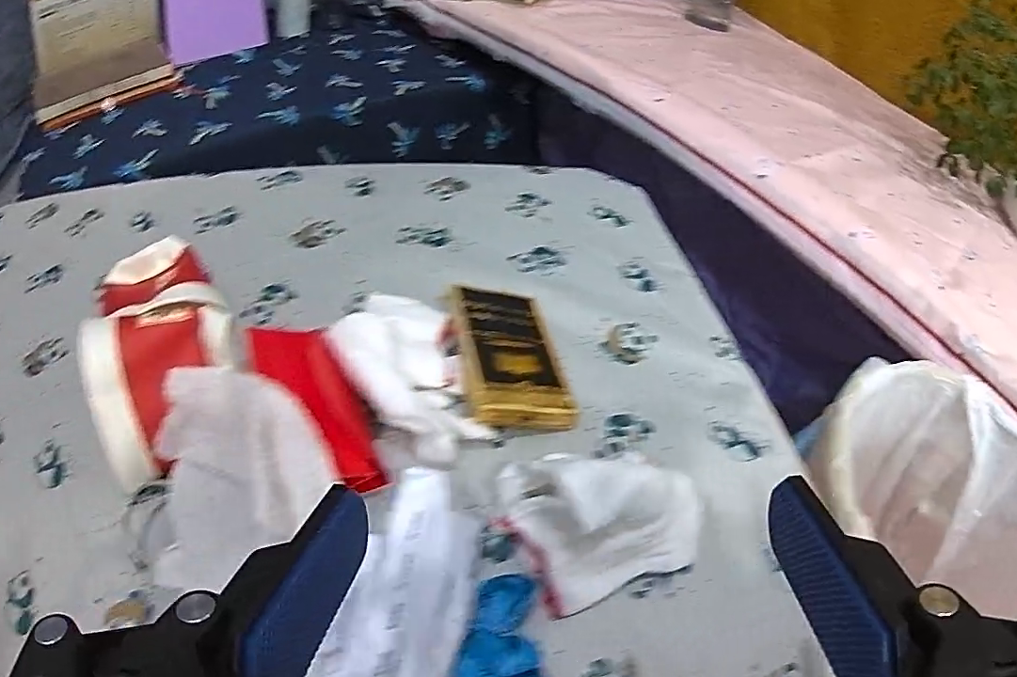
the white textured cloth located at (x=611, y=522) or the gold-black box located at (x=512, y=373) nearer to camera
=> the white textured cloth
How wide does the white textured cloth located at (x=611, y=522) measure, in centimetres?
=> ~8.0 centimetres
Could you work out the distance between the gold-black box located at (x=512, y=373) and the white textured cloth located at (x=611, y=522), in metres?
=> ~0.105 metres
